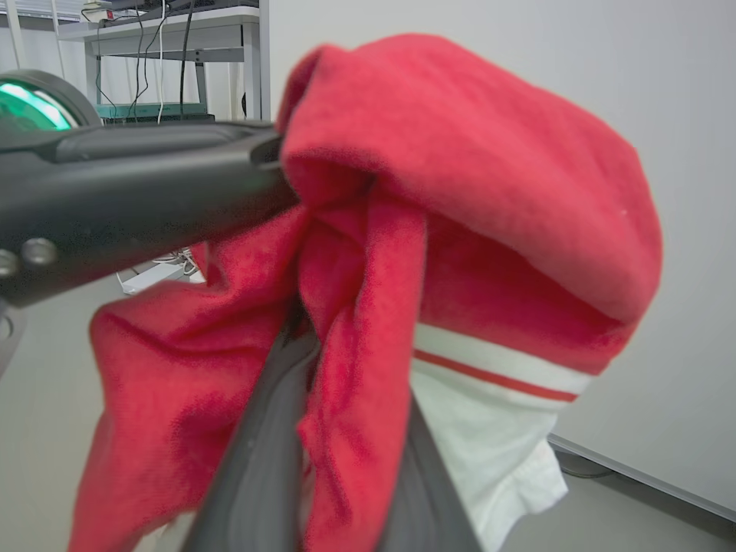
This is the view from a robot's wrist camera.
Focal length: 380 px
Hey, which is nearer the camera, the spot at <67, 409> or the spot at <620, 68>?
Answer: the spot at <620, 68>
What depth would a depth sensor at the camera report for the spot at <726, 87>? No need to be exact.
Answer: 43cm
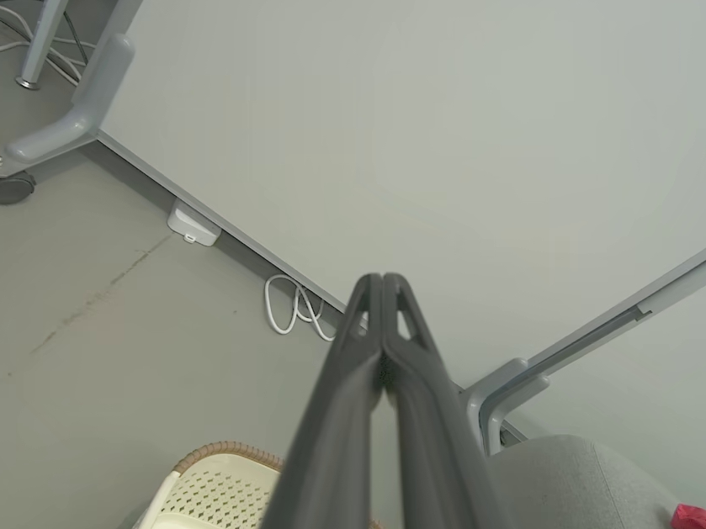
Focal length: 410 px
Hey, which is nearer the camera, the spot at <18, 406> or the spot at <29, 208>?
Answer: the spot at <18, 406>
What depth would a depth sensor at the camera report for the spot at <90, 339>? No need to be exact.
Answer: 59cm
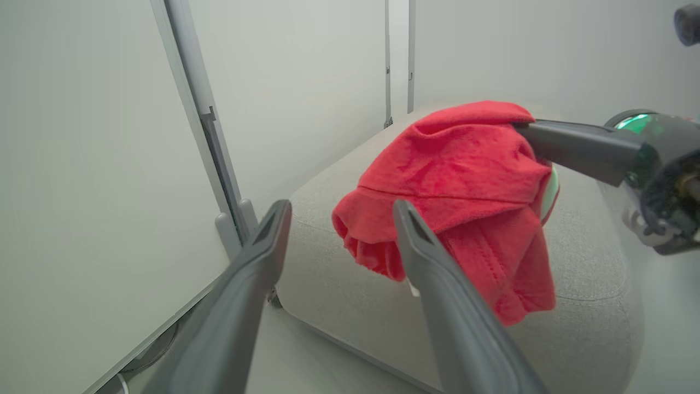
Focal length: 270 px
Hey, which is nearer the camera, the spot at <465, 32> or the spot at <588, 104>?
Answer: the spot at <588, 104>
What depth would a depth sensor at the camera report for the spot at <127, 70>? No need to be exact.
Answer: 47cm
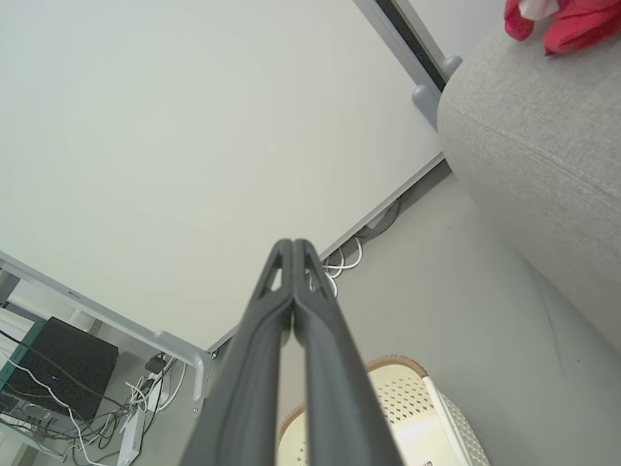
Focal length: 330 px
Hey, which is nearer the camera, the spot at <183, 213> or the spot at <256, 62>?
Answer: the spot at <256, 62>
What depth would a depth sensor at the camera report for the spot at <103, 343>? No need to be exact.
Answer: 208cm
